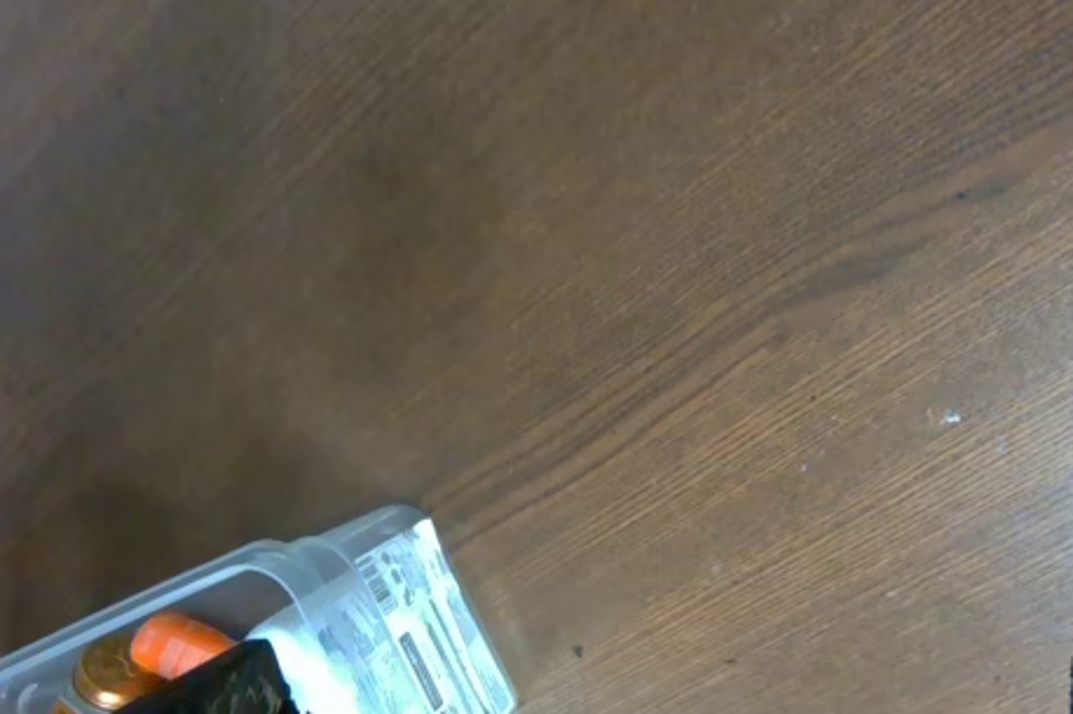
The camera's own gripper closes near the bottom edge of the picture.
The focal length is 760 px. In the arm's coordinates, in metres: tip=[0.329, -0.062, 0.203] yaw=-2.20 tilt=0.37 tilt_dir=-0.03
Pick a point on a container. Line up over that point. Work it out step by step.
Container: pixel (357, 584)
Where the gripper would land: (767, 426)
Error right in the image ≈ -0.141 m
Error up in the image ≈ -0.053 m
Image right, in the arm's axes = (cos(yaw), sin(yaw)) = (cos(-2.20), sin(-2.20)) = (-0.589, -0.808)
Image up, in the arm's axes = (-sin(yaw), cos(yaw)) = (0.808, -0.589)
Move = error right * image right + error up * image up = -0.141 * (-0.589, -0.808) + (-0.053) * (0.808, -0.589) = (0.040, 0.145) m
New position = tip + move = (0.329, -0.062) + (0.040, 0.145) = (0.369, 0.083) m
Distance to move = sqrt(0.040^2 + 0.145^2) = 0.150 m
Lined up already (within 0.02 m)? 0.150 >= 0.02, so no
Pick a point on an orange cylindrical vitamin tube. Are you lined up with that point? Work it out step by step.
Orange cylindrical vitamin tube: pixel (174, 642)
Where the gripper would land: (767, 426)
Error right in the image ≈ -0.266 m
Error up in the image ≈ -0.107 m
Image right, in the arm's axes = (cos(yaw), sin(yaw)) = (cos(-2.20), sin(-2.20)) = (-0.589, -0.808)
Image up, in the arm's axes = (-sin(yaw), cos(yaw)) = (0.808, -0.589)
Move = error right * image right + error up * image up = -0.266 * (-0.589, -0.808) + (-0.107) * (0.808, -0.589) = (0.070, 0.278) m
New position = tip + move = (0.329, -0.062) + (0.070, 0.278) = (0.399, 0.216) m
Distance to move = sqrt(0.070^2 + 0.278^2) = 0.287 m
Lined up (within 0.02 m)? 0.287 >= 0.02, so no
